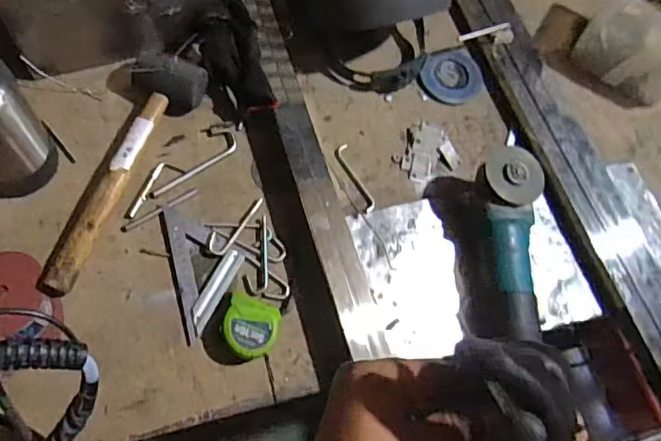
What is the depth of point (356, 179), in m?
0.725
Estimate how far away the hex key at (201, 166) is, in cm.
71.3
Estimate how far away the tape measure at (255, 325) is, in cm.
61.5
